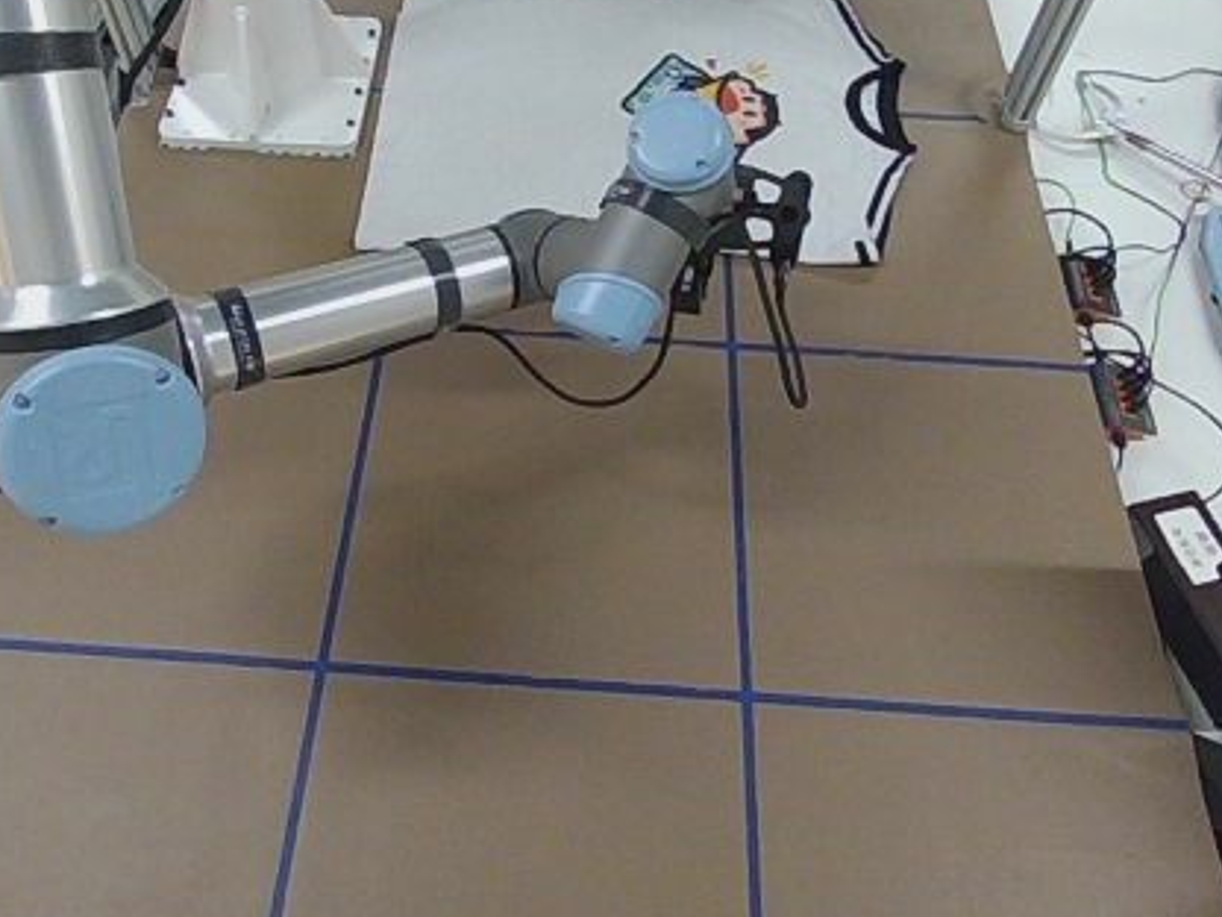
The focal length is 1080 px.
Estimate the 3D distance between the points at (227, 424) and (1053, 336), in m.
0.937
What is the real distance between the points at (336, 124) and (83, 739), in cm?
79.6
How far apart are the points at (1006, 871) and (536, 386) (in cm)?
63.1
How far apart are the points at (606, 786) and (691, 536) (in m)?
0.260
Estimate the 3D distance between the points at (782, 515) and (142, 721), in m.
0.649
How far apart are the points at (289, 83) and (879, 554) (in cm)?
93.7
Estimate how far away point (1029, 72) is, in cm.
137.0
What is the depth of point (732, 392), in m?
1.200
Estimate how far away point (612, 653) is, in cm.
102.9
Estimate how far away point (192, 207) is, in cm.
135.7
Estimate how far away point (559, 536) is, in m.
1.096
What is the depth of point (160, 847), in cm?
92.9
